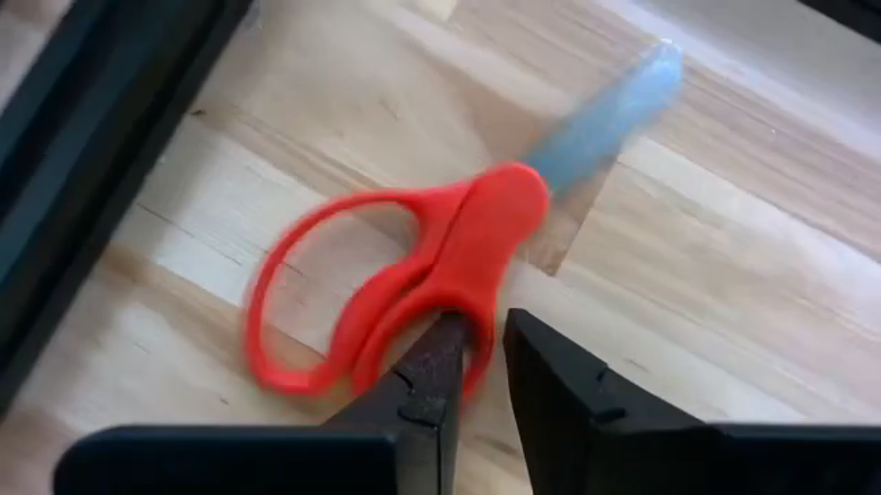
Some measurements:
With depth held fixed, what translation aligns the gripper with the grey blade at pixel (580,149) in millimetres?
right by 22 millimetres, then up by 42 millimetres

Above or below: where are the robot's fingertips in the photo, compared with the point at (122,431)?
above

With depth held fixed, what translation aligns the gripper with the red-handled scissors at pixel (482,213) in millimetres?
left by 2 millimetres, then up by 30 millimetres

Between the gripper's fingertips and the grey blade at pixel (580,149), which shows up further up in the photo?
the grey blade at pixel (580,149)

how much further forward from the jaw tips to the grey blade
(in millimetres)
roughly 11 millimetres

